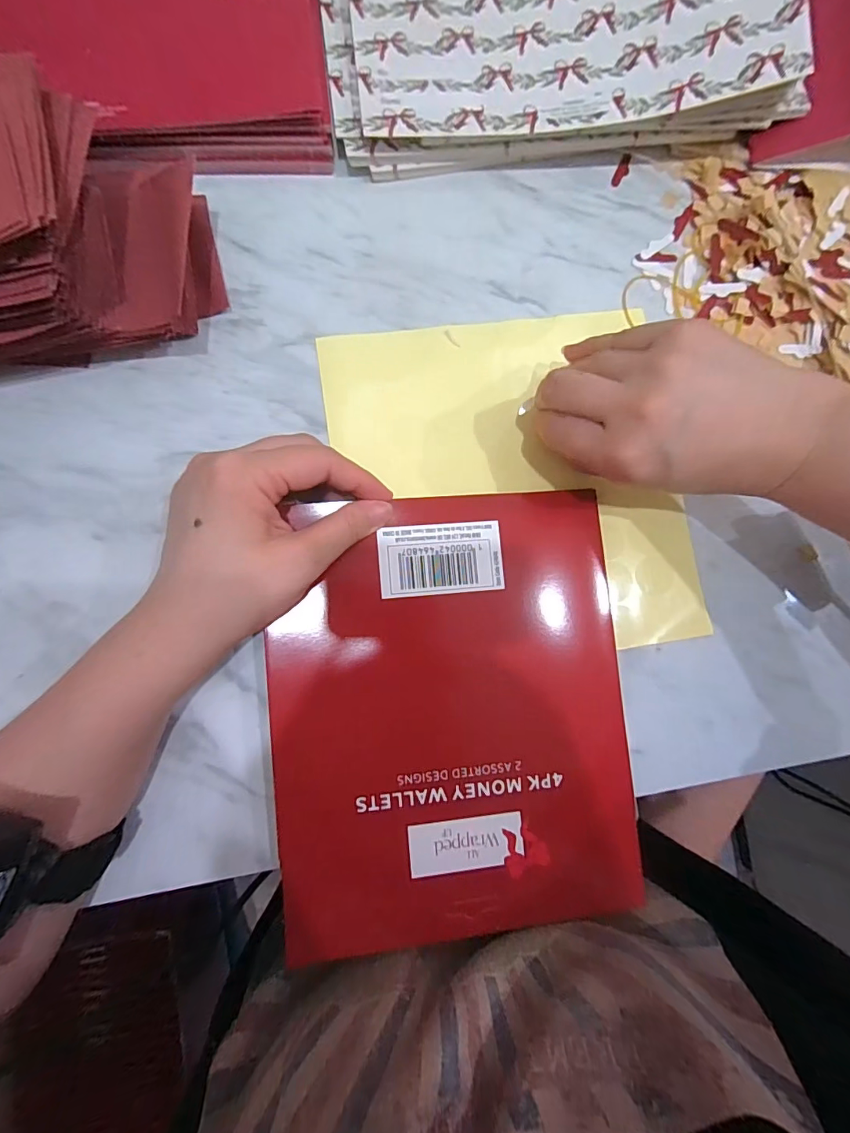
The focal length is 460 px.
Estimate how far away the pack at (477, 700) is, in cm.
25.5
